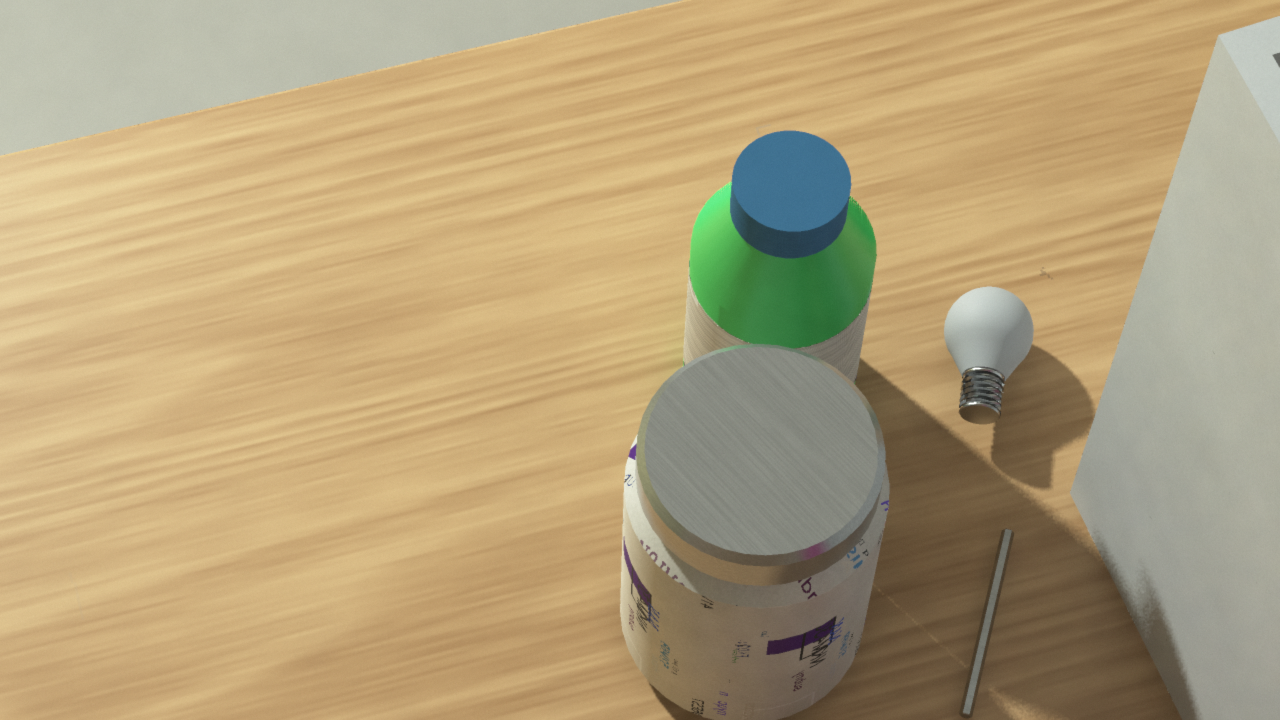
Camera-to-bottle at (782, 256) range?
=> About 75.9 centimeters from the camera.
please estimate depth for the jar at (751, 532)
=> The jar at (751, 532) sits about 71.5 centimeters away.
Estimate how far from the lens the bulb at (986, 347) is.
=> Roughly 83.2 centimeters from the viewpoint.
Which is closer to the camera if you compare the spot at (241, 0) and the spot at (603, 511)?
=> The spot at (603, 511), I think.
Estimate depth: the spot at (665, 142).
=> It's 88.7 centimeters away.
I'd like the distance from the camera to the spot at (1225, 367).
=> The spot at (1225, 367) sits about 69.5 centimeters away.
The spot at (1207, 660) is how far from the camera?
=> 76.9 centimeters.
